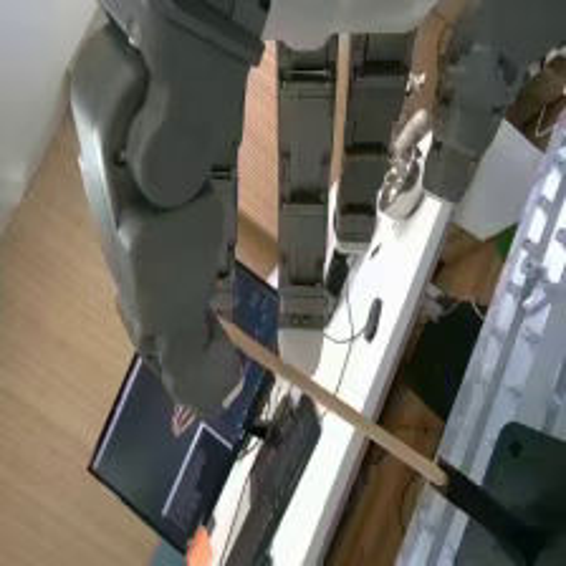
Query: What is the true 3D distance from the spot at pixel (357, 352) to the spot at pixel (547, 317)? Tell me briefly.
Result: Somewhere around 43.0 cm.
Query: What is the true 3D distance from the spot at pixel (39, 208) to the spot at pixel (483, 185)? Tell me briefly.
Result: Somewhere around 284.1 cm.
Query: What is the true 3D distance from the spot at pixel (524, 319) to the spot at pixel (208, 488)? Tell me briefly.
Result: Somewhere around 80.9 cm.
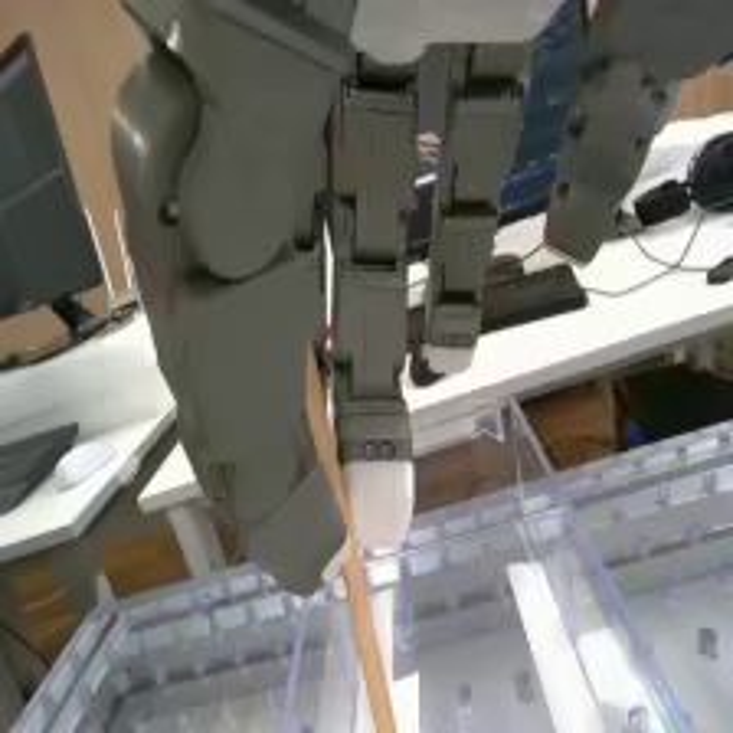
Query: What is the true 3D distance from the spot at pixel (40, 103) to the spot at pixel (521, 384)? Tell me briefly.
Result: Somewhere around 85.8 cm.
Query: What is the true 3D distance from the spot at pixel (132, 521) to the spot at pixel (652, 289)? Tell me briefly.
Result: Somewhere around 79.9 cm.
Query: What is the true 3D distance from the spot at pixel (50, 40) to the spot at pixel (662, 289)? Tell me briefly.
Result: Somewhere around 307.6 cm.
